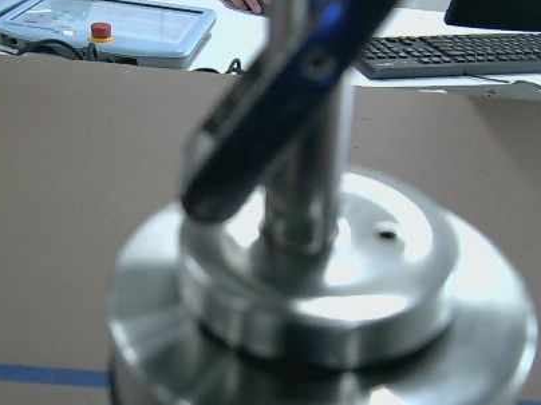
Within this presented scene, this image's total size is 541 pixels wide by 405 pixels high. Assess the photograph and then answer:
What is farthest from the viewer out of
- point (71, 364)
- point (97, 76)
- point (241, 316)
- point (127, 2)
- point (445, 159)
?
point (127, 2)

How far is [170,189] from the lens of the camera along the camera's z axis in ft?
1.452

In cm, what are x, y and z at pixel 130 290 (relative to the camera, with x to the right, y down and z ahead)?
(-3.2, 2.0, 13.8)

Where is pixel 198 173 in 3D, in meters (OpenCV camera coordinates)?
(-0.013, -0.006, 0.116)

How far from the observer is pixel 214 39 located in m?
1.010

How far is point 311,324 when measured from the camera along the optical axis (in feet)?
0.377

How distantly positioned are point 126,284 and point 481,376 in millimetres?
78

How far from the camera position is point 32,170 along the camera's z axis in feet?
1.445

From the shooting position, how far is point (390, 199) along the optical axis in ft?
0.477

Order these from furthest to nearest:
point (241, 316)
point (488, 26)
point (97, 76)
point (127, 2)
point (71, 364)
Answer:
1. point (127, 2)
2. point (488, 26)
3. point (97, 76)
4. point (71, 364)
5. point (241, 316)

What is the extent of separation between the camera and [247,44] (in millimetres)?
1002

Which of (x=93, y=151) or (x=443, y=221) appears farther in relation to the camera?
(x=93, y=151)

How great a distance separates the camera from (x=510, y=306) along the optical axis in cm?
14.0

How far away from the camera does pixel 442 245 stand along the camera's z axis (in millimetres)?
134

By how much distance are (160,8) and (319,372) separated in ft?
3.252

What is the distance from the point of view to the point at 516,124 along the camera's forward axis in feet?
2.007

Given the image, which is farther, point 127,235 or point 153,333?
point 127,235

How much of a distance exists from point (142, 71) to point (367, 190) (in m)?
0.508

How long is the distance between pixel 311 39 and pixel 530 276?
353 mm

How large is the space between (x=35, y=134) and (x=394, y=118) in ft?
1.053

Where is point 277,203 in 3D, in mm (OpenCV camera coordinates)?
(1, 0, 125)
